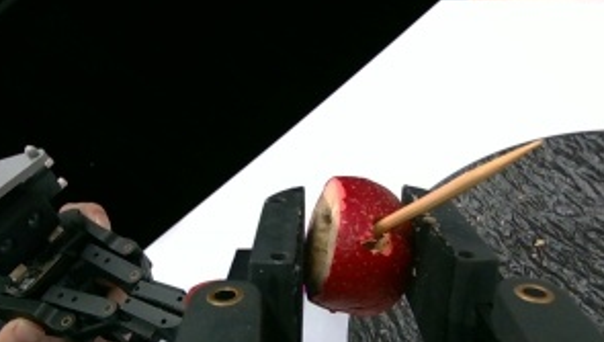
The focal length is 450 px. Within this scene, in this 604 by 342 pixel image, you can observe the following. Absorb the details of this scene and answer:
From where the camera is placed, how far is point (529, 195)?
0.252 meters

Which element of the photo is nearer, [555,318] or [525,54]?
[555,318]

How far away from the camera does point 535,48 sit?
387 mm

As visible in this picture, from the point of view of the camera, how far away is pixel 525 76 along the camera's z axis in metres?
0.365

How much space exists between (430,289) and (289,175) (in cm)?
41.2

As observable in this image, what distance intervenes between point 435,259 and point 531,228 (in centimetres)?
18.7

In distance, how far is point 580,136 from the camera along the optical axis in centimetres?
24.8

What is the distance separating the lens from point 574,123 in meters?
0.293

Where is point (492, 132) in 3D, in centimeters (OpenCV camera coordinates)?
(14.6, -3.0, 33.7)

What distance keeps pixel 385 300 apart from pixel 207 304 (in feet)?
0.136

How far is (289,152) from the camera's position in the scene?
53.6 centimetres

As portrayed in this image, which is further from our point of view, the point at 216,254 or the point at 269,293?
the point at 216,254

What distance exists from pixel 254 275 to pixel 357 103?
1.535ft

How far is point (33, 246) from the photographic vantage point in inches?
9.52

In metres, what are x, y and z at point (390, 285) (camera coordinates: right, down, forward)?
(0.018, 0.024, 0.090)

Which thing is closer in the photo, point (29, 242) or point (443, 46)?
point (29, 242)

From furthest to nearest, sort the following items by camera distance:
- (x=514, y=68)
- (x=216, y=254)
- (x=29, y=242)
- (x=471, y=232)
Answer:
(x=216, y=254), (x=514, y=68), (x=29, y=242), (x=471, y=232)

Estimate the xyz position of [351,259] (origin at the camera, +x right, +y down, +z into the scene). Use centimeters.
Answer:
(1.0, 1.8, 8.8)

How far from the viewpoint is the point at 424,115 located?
1.363 feet

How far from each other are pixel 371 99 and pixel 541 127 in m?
0.226

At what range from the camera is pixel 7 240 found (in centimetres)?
22.7

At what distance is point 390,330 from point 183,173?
0.823 meters

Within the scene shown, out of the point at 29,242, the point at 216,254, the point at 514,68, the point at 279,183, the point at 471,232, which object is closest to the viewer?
the point at 471,232
